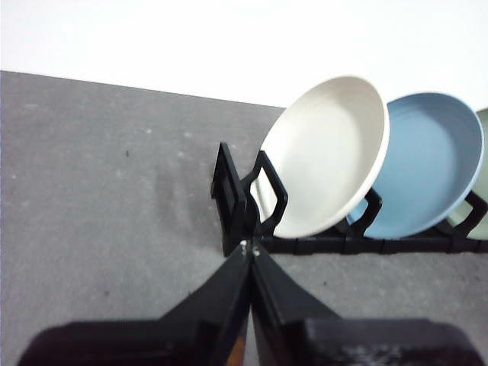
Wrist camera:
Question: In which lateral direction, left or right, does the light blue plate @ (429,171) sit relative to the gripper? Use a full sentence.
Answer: In this image, the light blue plate @ (429,171) sits on the gripper's right.

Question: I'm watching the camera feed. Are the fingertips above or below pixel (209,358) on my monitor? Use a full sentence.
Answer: In the picture, the fingertips are above pixel (209,358).

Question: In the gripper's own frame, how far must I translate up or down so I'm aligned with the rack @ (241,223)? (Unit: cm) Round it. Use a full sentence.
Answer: In the tool frame, the vertical correction needed to align with the rack @ (241,223) is 9 centimeters down.

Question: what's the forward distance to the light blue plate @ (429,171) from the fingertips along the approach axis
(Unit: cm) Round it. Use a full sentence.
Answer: The forward offset of the light blue plate @ (429,171) from the gripper's fingertips along the approach axis is 28 centimeters.

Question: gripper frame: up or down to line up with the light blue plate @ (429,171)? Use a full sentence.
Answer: To aim directly at the light blue plate @ (429,171), the end effector must shift, in its own frame, down.

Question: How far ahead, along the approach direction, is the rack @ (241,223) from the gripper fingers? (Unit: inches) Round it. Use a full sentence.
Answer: The rack @ (241,223) lies ahead of the gripper tips, along the gripper axis, by 8 inches.

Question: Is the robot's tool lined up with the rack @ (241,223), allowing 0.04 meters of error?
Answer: no

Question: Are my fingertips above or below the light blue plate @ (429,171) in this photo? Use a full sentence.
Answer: In the photo, the fingertips are below the light blue plate @ (429,171).

